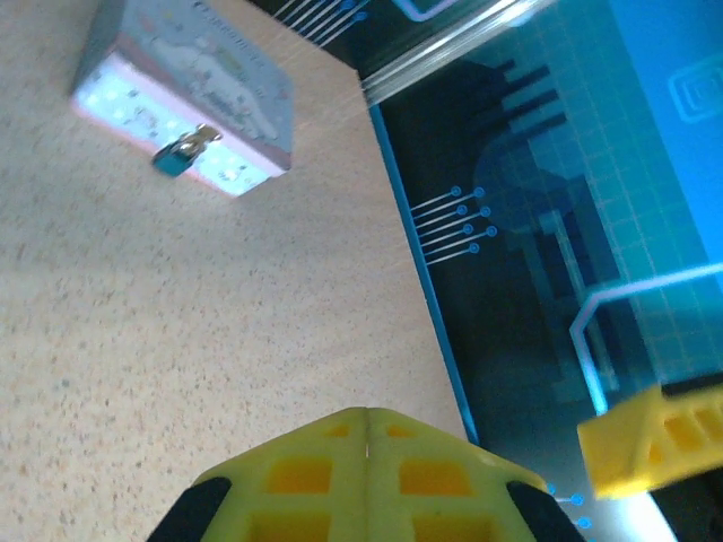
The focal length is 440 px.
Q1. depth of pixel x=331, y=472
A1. Pixel x=331, y=472 is at a depth of 7.0 centimeters.

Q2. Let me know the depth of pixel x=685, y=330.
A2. The estimated depth of pixel x=685, y=330 from the camera is 62.8 centimeters.

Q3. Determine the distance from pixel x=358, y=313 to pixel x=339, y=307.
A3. Measured point to point, pixel x=358, y=313 and pixel x=339, y=307 are 4.0 centimeters apart.

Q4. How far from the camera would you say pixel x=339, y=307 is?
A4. From the viewpoint of this photo, pixel x=339, y=307 is 55.2 centimeters away.

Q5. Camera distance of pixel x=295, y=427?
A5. From the viewpoint of this photo, pixel x=295, y=427 is 43.1 centimeters away.

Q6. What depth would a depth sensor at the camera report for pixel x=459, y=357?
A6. The z-distance from the camera to pixel x=459, y=357 is 80.8 centimeters.

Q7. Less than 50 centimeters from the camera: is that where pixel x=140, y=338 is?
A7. Yep

